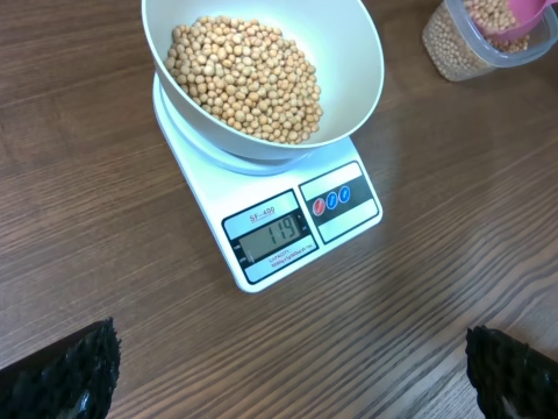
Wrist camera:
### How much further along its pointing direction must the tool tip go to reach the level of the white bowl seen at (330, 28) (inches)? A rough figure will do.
Approximately 11 in.

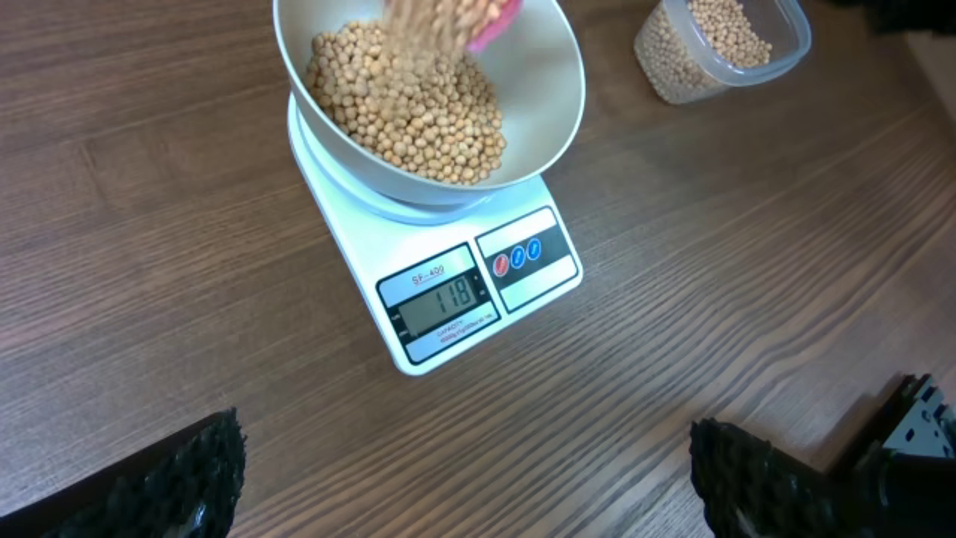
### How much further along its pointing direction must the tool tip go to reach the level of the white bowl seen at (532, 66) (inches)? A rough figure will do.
Approximately 10 in.

